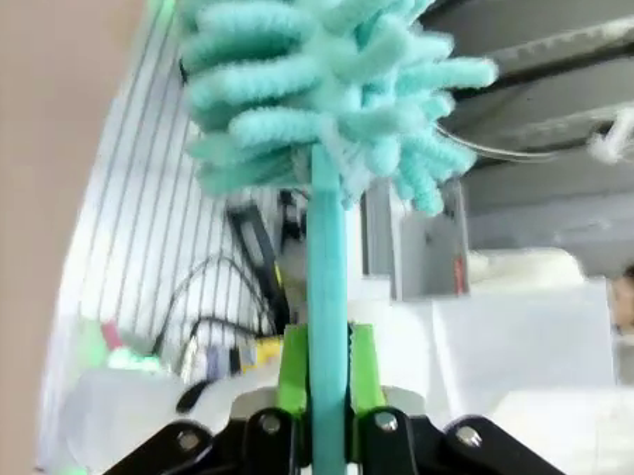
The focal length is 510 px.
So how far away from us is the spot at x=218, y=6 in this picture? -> Roughly 11.2 cm.
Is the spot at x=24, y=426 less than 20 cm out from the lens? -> No
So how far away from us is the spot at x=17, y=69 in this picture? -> Maybe 39.3 cm.
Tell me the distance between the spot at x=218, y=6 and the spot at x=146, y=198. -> Estimated: 63.3 cm.
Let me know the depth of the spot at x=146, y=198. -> 70.6 cm.
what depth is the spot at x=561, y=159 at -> Estimated at 263.5 cm.
